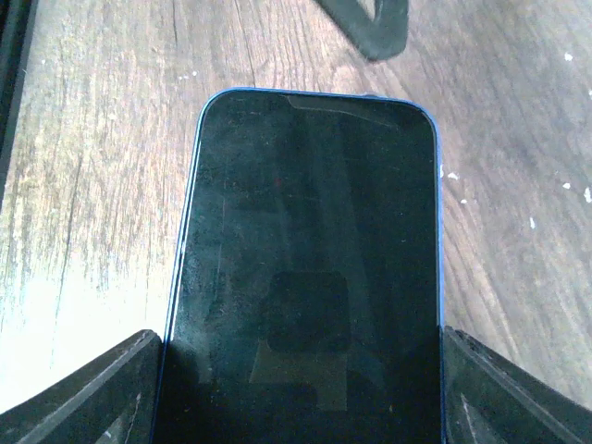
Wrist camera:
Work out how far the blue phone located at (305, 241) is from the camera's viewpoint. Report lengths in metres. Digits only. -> 0.095
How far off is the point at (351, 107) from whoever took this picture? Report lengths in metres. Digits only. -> 0.105
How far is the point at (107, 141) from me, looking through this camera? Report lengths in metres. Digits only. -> 0.275
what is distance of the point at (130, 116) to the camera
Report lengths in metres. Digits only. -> 0.288
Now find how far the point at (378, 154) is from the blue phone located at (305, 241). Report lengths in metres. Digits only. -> 0.033
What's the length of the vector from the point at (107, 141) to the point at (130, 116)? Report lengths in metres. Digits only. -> 0.029
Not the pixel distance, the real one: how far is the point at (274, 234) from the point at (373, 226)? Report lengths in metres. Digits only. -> 0.027
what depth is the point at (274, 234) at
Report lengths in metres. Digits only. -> 0.095
